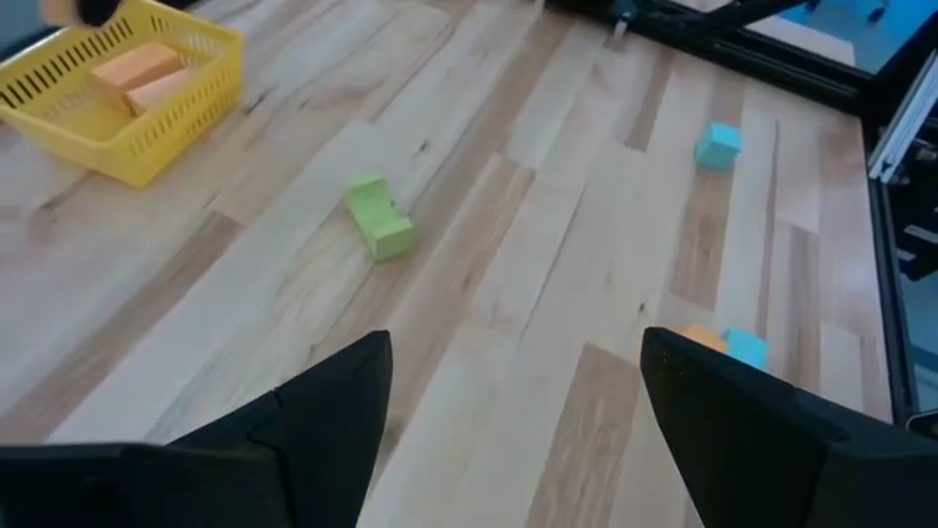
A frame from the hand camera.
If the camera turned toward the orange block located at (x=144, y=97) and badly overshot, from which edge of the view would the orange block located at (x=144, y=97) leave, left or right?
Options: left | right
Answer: right
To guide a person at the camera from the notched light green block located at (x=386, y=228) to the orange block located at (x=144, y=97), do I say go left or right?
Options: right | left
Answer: left
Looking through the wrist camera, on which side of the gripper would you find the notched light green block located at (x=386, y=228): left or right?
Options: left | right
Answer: left
